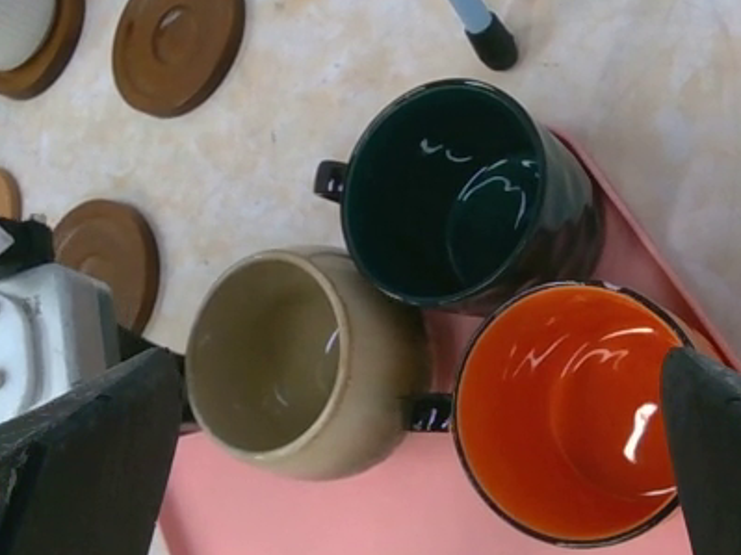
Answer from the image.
**Question:** If the robot pushed the orange cup at pixel (558, 425) sideways toward the beige cup at pixel (305, 344), would it push to the left or right, as seen by the camera?
**Answer:** left

**Question:** Suppose a robot drags the orange cup at pixel (558, 425) a little to the left. Relative to the image, is that toward the centre or away from the centre?
**Answer:** toward the centre

**Question:** If you extend the line from the beige cup at pixel (305, 344) through the dark green cup at pixel (459, 186) beyond the dark green cup at pixel (459, 186), does it keep heading left or right horizontally?
**Answer:** right

